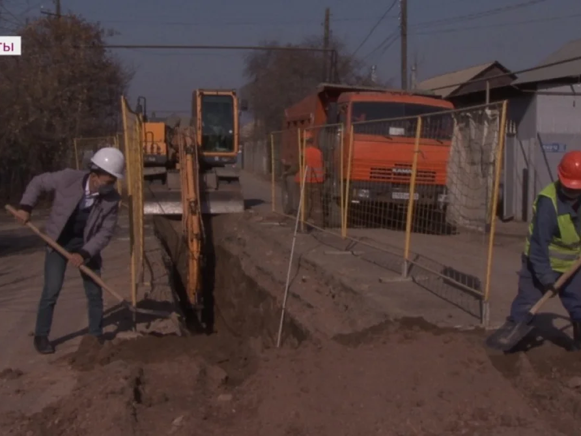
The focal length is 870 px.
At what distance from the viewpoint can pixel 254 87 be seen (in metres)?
61.8

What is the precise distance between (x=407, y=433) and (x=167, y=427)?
1.46 meters

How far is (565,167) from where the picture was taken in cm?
625

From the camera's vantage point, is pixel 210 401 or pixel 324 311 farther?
pixel 324 311

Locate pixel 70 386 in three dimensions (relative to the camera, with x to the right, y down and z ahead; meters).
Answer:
(-1.62, 1.24, 6.33)

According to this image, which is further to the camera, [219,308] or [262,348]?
[219,308]

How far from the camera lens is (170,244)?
1415cm

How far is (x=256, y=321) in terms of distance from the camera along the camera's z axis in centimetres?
1059

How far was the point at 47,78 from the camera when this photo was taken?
30.0 meters

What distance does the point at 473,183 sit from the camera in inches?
315

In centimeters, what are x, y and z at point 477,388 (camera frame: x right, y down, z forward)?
(113, 104, 529)

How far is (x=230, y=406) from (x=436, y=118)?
478 cm

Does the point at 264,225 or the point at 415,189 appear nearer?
the point at 415,189

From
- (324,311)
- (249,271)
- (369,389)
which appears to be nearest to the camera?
(369,389)

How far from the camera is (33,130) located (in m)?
26.6

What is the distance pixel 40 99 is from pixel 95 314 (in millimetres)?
22819

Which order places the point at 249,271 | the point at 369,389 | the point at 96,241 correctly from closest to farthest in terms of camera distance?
the point at 369,389 < the point at 96,241 < the point at 249,271

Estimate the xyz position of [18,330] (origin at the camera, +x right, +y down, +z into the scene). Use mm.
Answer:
(-2630, 1090, 8316)

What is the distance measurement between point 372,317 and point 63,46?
27.9 meters

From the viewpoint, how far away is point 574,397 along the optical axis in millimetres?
5333

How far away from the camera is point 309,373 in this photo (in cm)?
579

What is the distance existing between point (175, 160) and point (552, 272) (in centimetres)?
1167

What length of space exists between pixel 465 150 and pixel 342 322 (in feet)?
6.61
